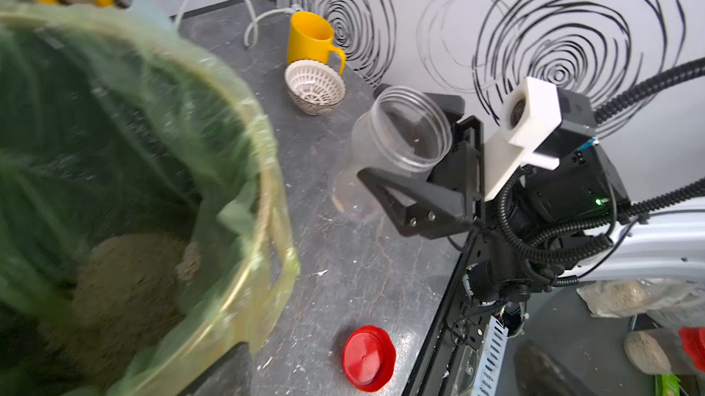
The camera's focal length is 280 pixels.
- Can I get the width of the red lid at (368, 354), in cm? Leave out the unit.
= 7
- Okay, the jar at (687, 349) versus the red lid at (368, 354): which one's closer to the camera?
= red lid
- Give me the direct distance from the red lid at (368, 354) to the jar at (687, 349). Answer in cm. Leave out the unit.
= 59
